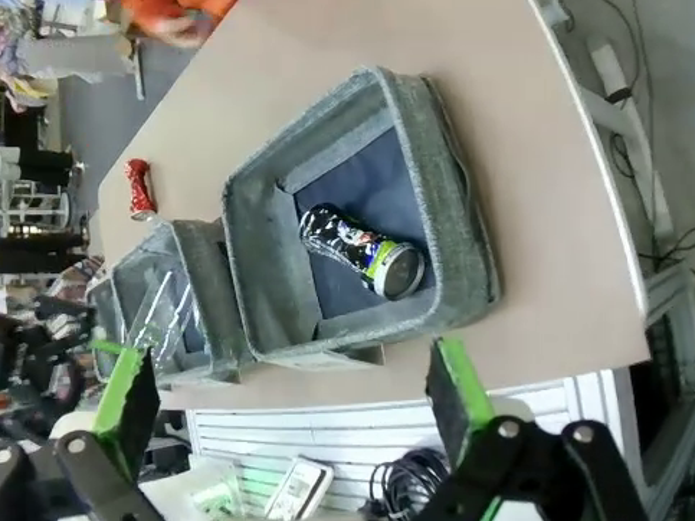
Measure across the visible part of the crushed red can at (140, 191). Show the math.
True size ≈ 12.7 cm
Endpoints: (137, 158), (144, 219)
Apparent size = √((144 − 137)² + (219 − 158)²) = 61 px
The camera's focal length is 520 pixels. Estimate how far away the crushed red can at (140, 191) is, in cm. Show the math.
Distance from the camera = focal length × true size / apparent size = 520 × 12.7 / 61 = 108.3 cm
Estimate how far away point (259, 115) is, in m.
0.71
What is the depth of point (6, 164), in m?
4.59
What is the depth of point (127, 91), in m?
3.47
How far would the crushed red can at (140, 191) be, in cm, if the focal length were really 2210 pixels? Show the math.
Distance from the camera = focal length × true size / apparent size = 2210 × 12.7 / 61 = 460.1 cm
